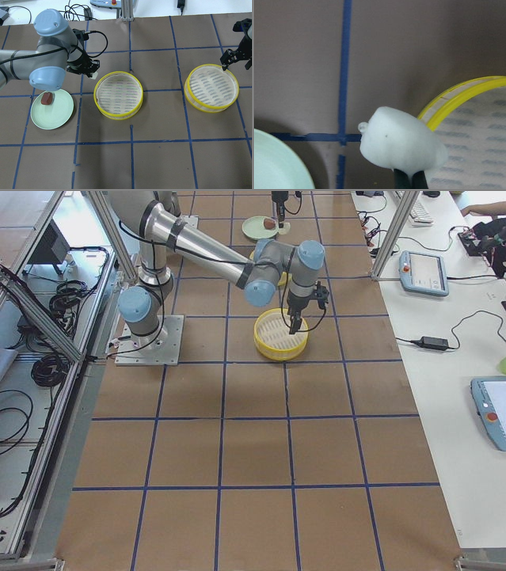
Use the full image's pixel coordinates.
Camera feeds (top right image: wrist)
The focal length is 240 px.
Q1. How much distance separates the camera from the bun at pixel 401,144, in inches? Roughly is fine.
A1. About 7 inches

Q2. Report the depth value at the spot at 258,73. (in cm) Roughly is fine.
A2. About 31 centimeters

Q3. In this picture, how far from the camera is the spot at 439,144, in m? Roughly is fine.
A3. About 0.17 meters

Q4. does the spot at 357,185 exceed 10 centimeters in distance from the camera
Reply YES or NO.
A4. YES

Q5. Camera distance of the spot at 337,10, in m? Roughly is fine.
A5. About 0.31 meters

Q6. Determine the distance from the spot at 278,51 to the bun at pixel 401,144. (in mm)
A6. About 216 millimeters

